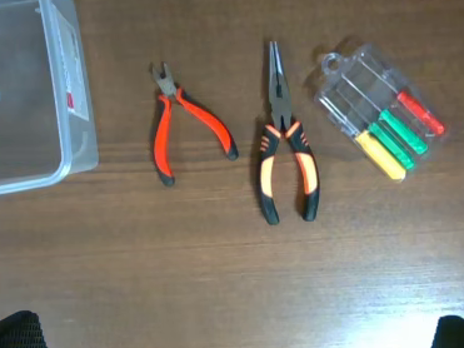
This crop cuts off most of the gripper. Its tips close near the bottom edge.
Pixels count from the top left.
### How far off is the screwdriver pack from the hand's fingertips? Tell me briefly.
Roughly 0.330 m.

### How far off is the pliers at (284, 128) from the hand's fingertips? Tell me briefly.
Roughly 0.303 m.

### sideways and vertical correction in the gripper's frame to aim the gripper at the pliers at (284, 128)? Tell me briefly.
Shift 0.042 m right and 0.039 m down.

